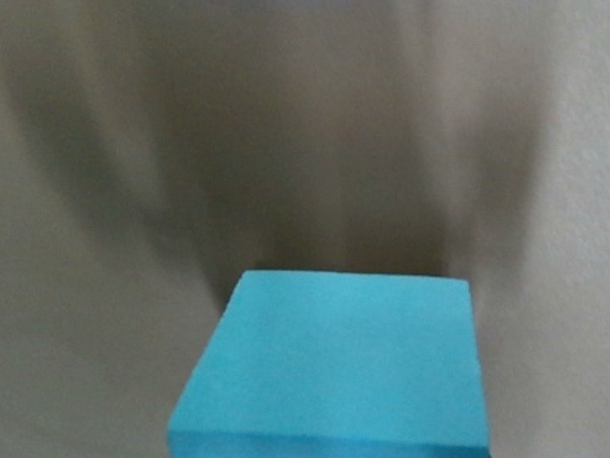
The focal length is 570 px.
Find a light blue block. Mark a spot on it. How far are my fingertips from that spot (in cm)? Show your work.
Where the fingertips would meet: at (346, 456), depth ≈ 16.4 cm
Light blue block: at (329, 425), depth ≈ 10.7 cm
Ahead = object depth - fingertip depth = 10.7 - 16.4 = -5.7 cm
Right of the fingertips ≈ 0.0 cm
Down from the fingertips ≈ -2.8 cm
Total distance = √(ahead² + right² + down²) = √((-5.7)² + 0.0² + (-2.8)²) = 6.4 cm
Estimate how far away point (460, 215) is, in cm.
15.8
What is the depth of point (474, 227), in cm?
15.9
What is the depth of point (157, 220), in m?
0.177
